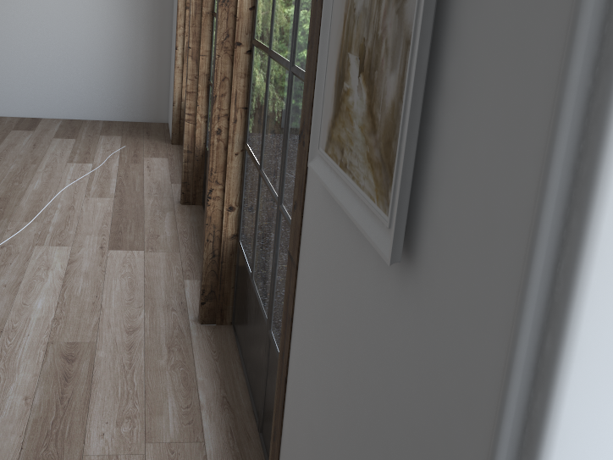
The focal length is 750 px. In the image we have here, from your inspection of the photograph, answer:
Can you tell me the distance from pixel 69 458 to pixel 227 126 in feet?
4.71

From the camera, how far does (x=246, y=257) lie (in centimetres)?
303

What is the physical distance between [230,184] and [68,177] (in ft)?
8.57

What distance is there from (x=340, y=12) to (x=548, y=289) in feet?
2.06

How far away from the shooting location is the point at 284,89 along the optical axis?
2.33m

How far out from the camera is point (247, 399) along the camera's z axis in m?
2.85

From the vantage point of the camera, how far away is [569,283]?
22.5 inches

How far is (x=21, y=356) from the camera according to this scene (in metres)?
2.95

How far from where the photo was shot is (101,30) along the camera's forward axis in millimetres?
7065

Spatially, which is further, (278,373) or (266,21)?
(266,21)

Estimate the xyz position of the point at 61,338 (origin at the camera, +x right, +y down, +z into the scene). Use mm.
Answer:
(-1035, 460, 3119)

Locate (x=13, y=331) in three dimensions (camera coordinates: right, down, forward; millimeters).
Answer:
(-1247, 436, 3128)

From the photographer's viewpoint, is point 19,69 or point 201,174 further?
point 19,69

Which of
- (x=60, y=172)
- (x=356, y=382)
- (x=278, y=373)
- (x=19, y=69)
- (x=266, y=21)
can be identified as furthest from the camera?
(x=19, y=69)

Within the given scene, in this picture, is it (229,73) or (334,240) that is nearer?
(334,240)

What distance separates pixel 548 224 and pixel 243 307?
2575mm

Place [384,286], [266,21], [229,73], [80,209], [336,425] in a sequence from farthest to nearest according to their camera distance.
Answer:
[80,209]
[229,73]
[266,21]
[336,425]
[384,286]

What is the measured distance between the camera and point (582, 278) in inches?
22.3

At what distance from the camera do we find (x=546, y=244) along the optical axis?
0.58 m

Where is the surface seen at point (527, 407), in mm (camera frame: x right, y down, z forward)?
(175, 140, 623)

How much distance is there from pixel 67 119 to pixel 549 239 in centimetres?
723

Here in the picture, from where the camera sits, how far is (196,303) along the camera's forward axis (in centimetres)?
358

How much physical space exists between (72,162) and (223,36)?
3.19 metres
